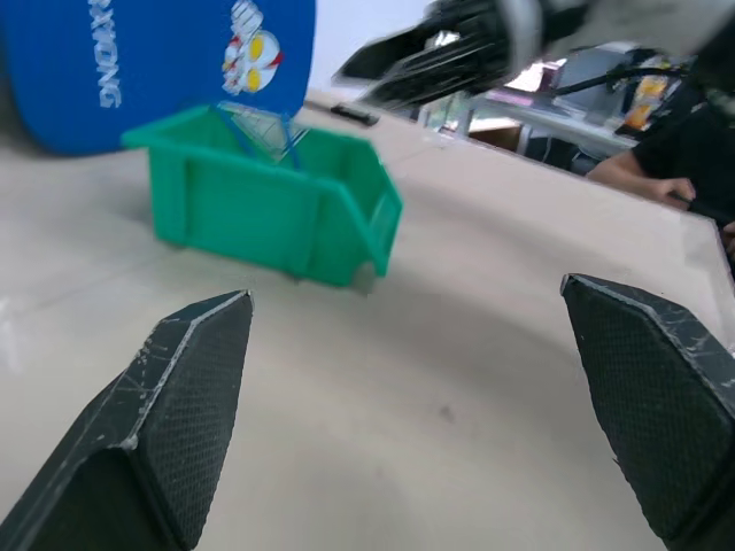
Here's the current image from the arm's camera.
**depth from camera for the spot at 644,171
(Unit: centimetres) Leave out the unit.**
95.1

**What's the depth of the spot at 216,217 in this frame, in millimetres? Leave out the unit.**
301

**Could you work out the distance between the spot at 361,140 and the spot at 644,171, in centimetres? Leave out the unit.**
84.7

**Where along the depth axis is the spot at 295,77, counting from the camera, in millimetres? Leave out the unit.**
590

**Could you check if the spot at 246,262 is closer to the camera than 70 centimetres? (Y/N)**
Y

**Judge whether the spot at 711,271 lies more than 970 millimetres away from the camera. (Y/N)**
N

